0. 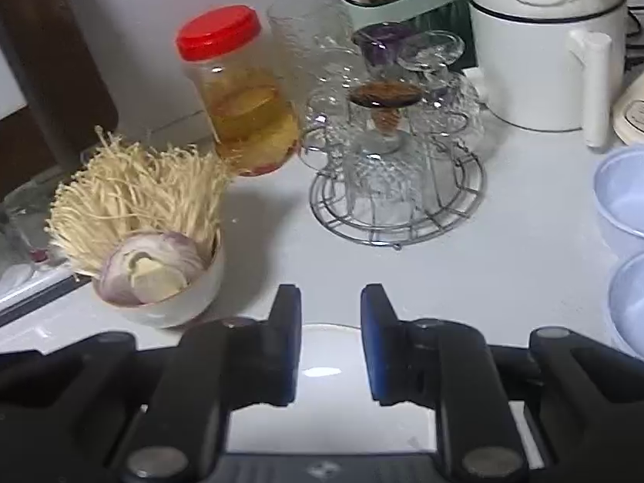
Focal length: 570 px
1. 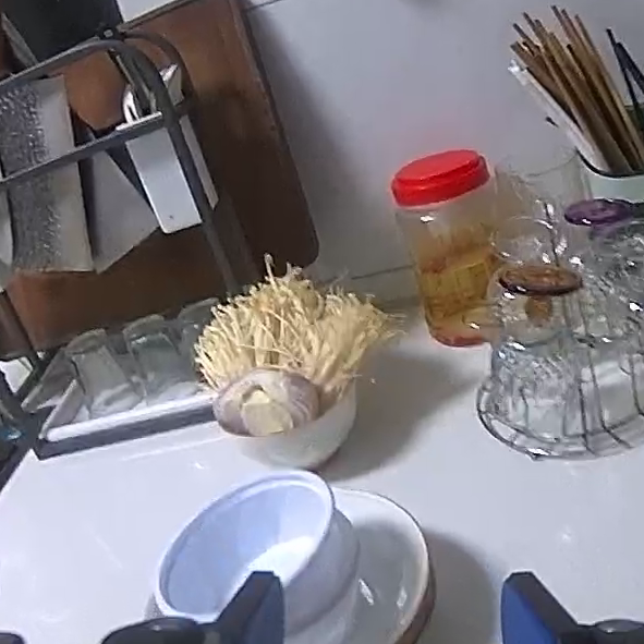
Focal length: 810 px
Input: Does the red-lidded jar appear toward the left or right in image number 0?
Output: left
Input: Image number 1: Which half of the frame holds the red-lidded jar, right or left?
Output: right
